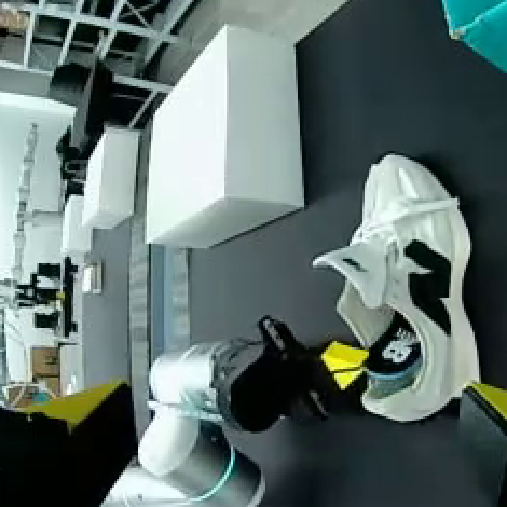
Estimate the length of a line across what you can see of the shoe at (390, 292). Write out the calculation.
Actual span ≈ 14.0 cm
Endpoints: (339, 310), (467, 265)
Span in the image = √((467 − 339)² + (310 − 265)²) = 136 px
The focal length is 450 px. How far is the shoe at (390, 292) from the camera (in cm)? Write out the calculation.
Depth = focal length × actual span / span in the image = 450 × 14.0 / 136 = 46.3 cm
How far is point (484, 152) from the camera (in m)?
0.450
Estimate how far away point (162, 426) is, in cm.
53.8
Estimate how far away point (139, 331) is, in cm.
141.9
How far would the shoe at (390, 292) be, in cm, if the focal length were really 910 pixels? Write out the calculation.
Depth = focal length × actual span / span in the image = 910 × 14.0 / 136 = 93.7 cm
